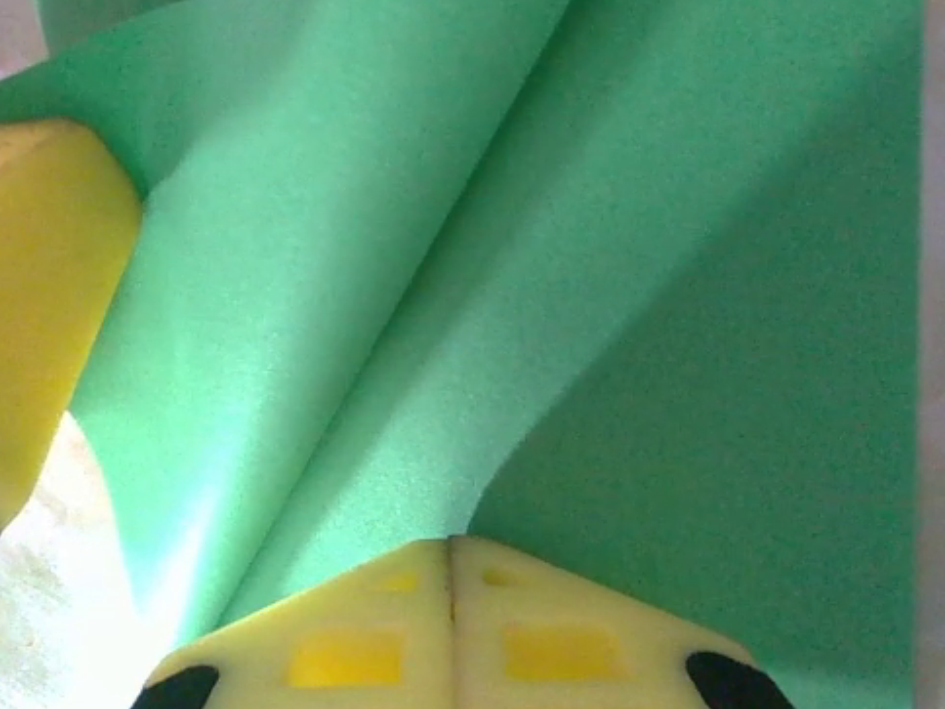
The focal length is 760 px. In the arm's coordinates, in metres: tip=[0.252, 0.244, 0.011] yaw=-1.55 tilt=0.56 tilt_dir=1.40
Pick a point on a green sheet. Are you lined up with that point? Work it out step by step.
Green sheet: pixel (516, 147)
Spot straight below the gripper: (457, 567)
Offset right in the image: about 0.008 m
Offset up in the image: about 0.053 m
Image right, in the arm's axes = (cos(yaw), sin(yaw)) = (cos(-1.55), sin(-1.55)) = (0.021, -1.000)
Image up, in the arm's axes = (-sin(yaw), cos(yaw)) = (1.000, 0.021)
Move = offset right * image right + offset up * image up = 0.008 * (0.021, -1.000) + 0.053 * (1.000, 0.021) = (0.053, -0.007) m
Goal = tip + move = (0.252, 0.244) + (0.053, -0.007) = (0.305, 0.237) m
Length of the move = sqrt(0.053^2 + (-0.007)^2) = 0.053 m
Lined up (within 0.02 m)? 0.053 >= 0.02, so no
